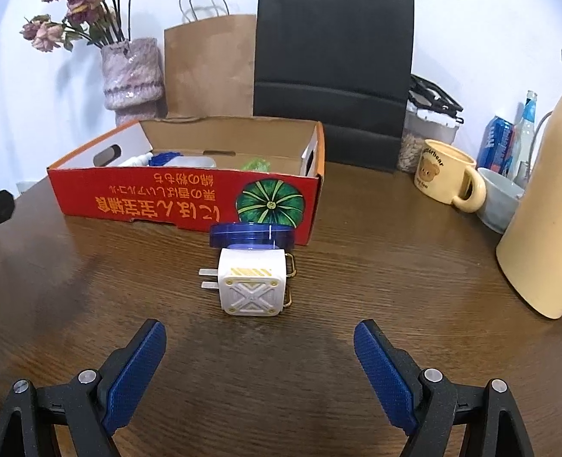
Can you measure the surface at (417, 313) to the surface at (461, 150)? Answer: Close to 490 millimeters.
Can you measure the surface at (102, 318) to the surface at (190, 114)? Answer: Close to 438 millimeters.
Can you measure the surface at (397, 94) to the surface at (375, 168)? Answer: Close to 135 millimeters.
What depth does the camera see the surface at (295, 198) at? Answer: Its depth is about 213 millimeters.
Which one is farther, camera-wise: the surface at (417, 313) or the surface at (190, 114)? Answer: The surface at (190, 114) is deeper.
